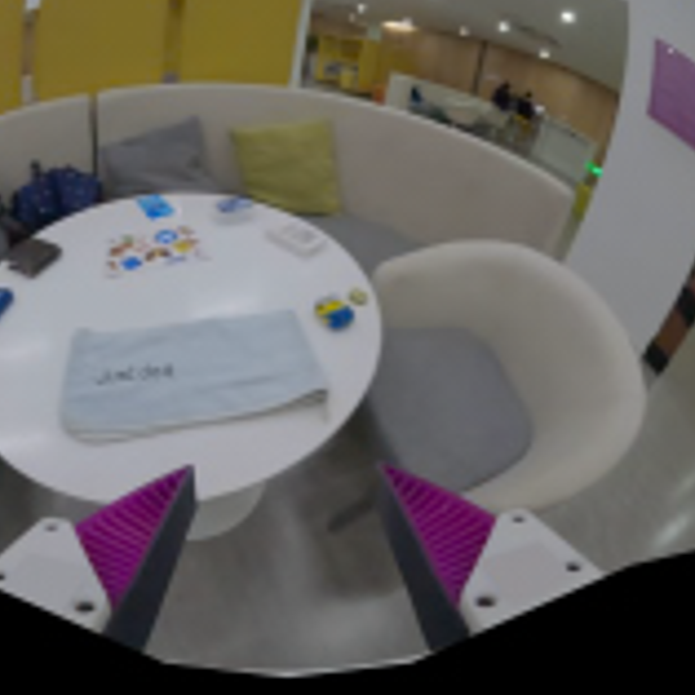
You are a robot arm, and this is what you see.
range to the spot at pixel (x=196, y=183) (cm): 128
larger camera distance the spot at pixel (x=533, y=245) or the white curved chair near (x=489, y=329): spot at pixel (x=533, y=245)
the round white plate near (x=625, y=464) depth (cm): no round white plate visible
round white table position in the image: (x=68, y=294)
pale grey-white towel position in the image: (x=188, y=374)
